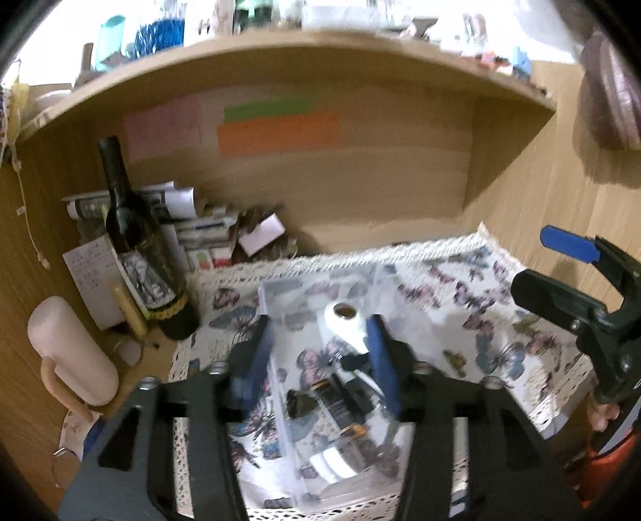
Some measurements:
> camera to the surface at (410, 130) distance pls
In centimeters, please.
40.4cm.
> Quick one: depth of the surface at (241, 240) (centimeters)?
It's about 37.8cm away.
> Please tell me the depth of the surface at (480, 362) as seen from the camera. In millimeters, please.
I'd estimate 255mm.
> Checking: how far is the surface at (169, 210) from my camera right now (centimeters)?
About 28.4cm.
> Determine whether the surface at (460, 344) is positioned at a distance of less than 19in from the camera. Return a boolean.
true
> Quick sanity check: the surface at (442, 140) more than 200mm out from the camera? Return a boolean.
true
